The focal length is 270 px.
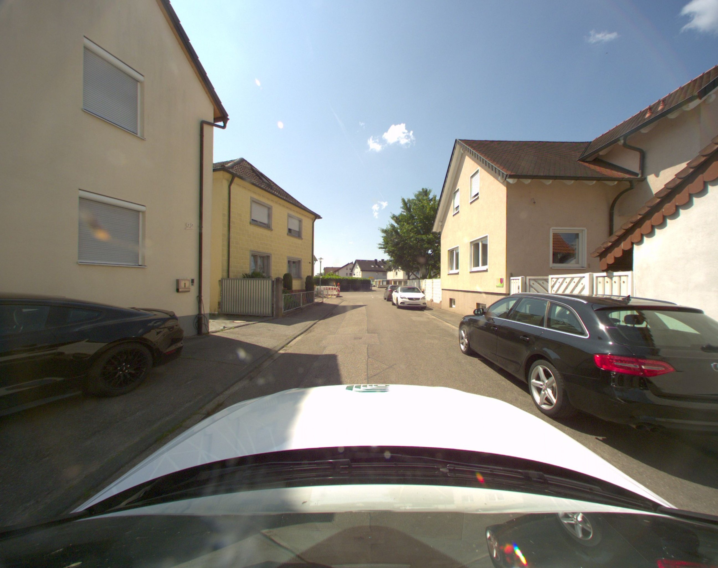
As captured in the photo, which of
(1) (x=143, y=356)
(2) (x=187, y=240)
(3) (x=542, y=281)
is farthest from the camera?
(3) (x=542, y=281)

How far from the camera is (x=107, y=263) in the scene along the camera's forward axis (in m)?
5.48

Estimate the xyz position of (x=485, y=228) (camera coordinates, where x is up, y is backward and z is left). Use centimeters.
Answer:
(219, -1096, -496)

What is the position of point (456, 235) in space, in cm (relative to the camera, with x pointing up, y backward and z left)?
(247, -1421, -491)

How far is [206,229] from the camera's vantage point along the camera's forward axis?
25.3ft

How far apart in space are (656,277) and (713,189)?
4.23ft

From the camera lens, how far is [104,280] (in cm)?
548

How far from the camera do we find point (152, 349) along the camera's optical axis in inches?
157

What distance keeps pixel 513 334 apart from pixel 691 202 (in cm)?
289

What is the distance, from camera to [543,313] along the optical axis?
3.57 metres

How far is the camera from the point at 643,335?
3249mm

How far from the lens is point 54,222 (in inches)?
188

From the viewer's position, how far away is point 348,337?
24.7 ft

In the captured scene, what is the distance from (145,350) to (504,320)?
5.51 m

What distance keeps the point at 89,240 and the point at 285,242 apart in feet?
40.7

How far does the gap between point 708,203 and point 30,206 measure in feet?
33.0

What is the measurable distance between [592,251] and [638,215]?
3.50ft

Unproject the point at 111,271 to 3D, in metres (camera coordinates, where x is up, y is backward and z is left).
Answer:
(0.21, -5.58, 5.25)

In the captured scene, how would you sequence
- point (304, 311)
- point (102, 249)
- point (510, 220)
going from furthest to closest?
point (304, 311)
point (510, 220)
point (102, 249)

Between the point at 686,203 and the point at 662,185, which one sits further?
the point at 662,185

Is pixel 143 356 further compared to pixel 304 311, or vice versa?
pixel 304 311

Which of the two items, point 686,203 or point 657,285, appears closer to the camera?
point 686,203

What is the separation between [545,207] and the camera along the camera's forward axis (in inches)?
373
